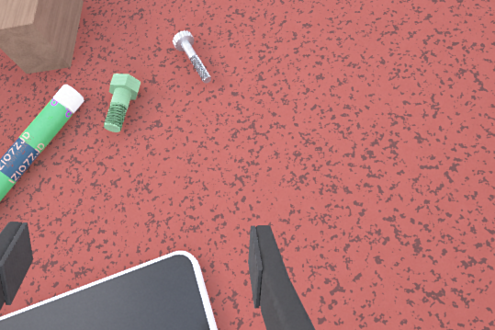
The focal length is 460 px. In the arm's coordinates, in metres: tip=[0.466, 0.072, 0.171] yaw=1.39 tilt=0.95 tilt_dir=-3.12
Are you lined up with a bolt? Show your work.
Bolt: pixel (120, 99)
Going straight down, the gripper lands at: (222, 299)
Gap right in the image ≈ -0.063 m
Gap up in the image ≈ 0.122 m
Image right, in the arm's axes = (cos(yaw), sin(yaw)) = (cos(1.39), sin(1.39)) = (0.180, 0.984)
Image up, in the arm's axes = (-sin(yaw), cos(yaw)) = (-0.984, 0.180)
Move = gap right · image right + gap up · image up = -0.063 · (0.180, 0.984) + 0.122 · (-0.984, 0.180) = (-0.131, -0.040) m
Goal = tip + move = (0.466, 0.072) + (-0.131, -0.040) = (0.335, 0.032) m
Length of the move = √((-0.131)² + (-0.040)²) = 0.137 m
Lined up (within 0.02 m)? 0.137 ≥ 0.02, so no
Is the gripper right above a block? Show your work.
Block: pixel (35, 15)
Going straight down, the gripper lands at: (222, 299)
Gap right in the image ≈ -0.114 m
Gap up in the image ≈ 0.173 m
Image right, in the arm's axes = (cos(yaw), sin(yaw)) = (cos(1.39), sin(1.39)) = (0.180, 0.984)
Image up, in the arm's axes = (-sin(yaw), cos(yaw)) = (-0.984, 0.180)
Move = gap right · image right + gap up · image up = -0.114 · (0.180, 0.984) + 0.173 · (-0.984, 0.180) = (-0.191, -0.081) m
Goal = tip + move = (0.466, 0.072) + (-0.191, -0.081) = (0.275, -0.009) m
Length of the move = √((-0.191)² + (-0.081)²) = 0.207 m
Lined up (within 0.02 m)? 0.207 ≥ 0.02, so no
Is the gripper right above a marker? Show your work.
Marker: pixel (13, 164)
Going straight down, the gripper lands at: (222, 299)
Gap right in the image ≈ -0.133 m
Gap up in the image ≈ 0.083 m
Image right, in the arm's axes = (cos(yaw), sin(yaw)) = (cos(1.39), sin(1.39)) = (0.180, 0.984)
Image up, in the arm's axes = (-sin(yaw), cos(yaw)) = (-0.984, 0.180)
Move = gap right · image right + gap up · image up = -0.133 · (0.180, 0.984) + 0.083 · (-0.984, 0.180) = (-0.106, -0.116) m
Goal = tip + move = (0.466, 0.072) + (-0.106, -0.116) = (0.360, -0.044) m
Length of the move = √((-0.106)² + (-0.116)²) = 0.157 m
Lined up (within 0.02 m)? 0.157 ≥ 0.02, so no
